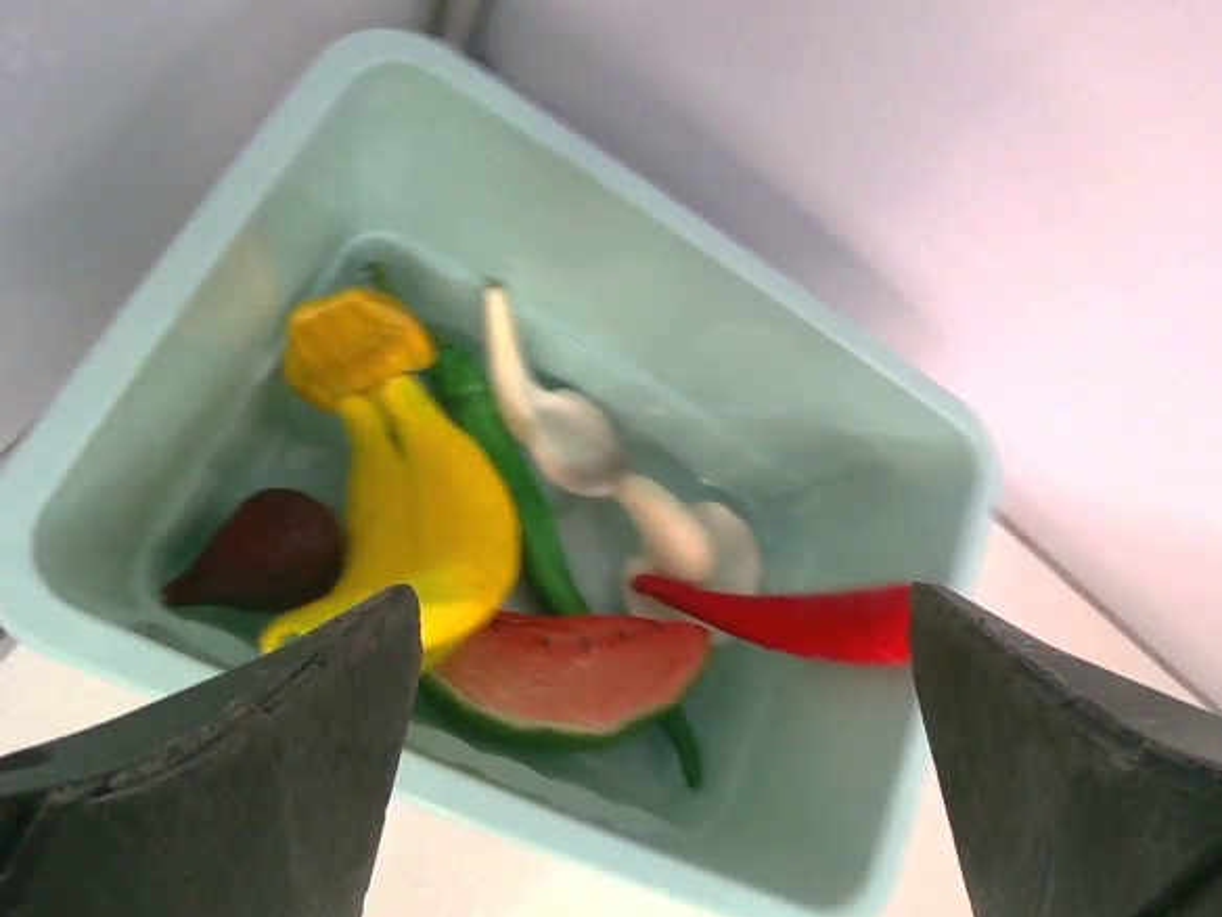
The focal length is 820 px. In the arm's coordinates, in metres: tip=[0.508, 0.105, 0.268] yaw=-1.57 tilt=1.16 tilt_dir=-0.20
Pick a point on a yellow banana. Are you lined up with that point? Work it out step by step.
Yellow banana: pixel (430, 526)
Going straight down, the gripper lands at: (458, 661)
Gap right in the picture ≈ -0.018 m
Gap up in the picture ≈ 0.048 m
Picture right, in the arm's axes = (cos(yaw), sin(yaw)) = (cos(-1.57), sin(-1.57)) = (0.001, -1.000)
Picture up, in the arm's axes = (-sin(yaw), cos(yaw)) = (1.000, 0.001)
Move = gap right * picture right + gap up * picture up = -0.018 * (0.001, -1.000) + 0.048 * (1.000, 0.001) = (0.048, 0.018) m
Goal = tip + move = (0.508, 0.105) + (0.048, 0.018) = (0.556, 0.123) m
Distance to move = sqrt(0.048^2 + 0.018^2) = 0.051 m
Lined up (within 0.02 m)? 0.051 >= 0.02, so no
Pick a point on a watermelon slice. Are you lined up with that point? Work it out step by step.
Watermelon slice: pixel (566, 671)
Going straight down, the gripper lands at: (458, 661)
Gap right in the picture ≈ 0.045 m
Gap up in the picture ≈ -0.004 m
Picture right, in the arm's axes = (cos(yaw), sin(yaw)) = (cos(-1.57), sin(-1.57)) = (0.001, -1.000)
Picture up, in the arm's axes = (-sin(yaw), cos(yaw)) = (1.000, 0.001)
Move = gap right * picture right + gap up * picture up = 0.045 * (0.001, -1.000) + (-0.004) * (1.000, 0.001) = (-0.004, -0.045) m
Goal = tip + move = (0.508, 0.105) + (-0.004, -0.045) = (0.504, 0.060) m
Distance to move = sqrt((-0.004)^2 + (-0.045)^2) = 0.045 m
Lined up (within 0.02 m)? 0.045 >= 0.02, so no
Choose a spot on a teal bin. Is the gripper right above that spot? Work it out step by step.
Teal bin: pixel (877, 398)
Going straight down, the gripper lands at: (458, 661)
Gap right in the picture ≈ 0.149 m
Gap up in the picture ≈ 0.104 m
Picture right, in the arm's axes = (cos(yaw), sin(yaw)) = (cos(-1.57), sin(-1.57)) = (0.001, -1.000)
Picture up, in the arm's axes = (-sin(yaw), cos(yaw)) = (1.000, 0.001)
Move = gap right * picture right + gap up * picture up = 0.149 * (0.001, -1.000) + 0.104 * (1.000, 0.001) = (0.104, -0.149) m
Goal = tip + move = (0.508, 0.105) + (0.104, -0.149) = (0.612, -0.044) m
Distance to move = sqrt(0.104^2 + (-0.149)^2) = 0.182 m
Lined up (within 0.02 m)? 0.182 >= 0.02, so no
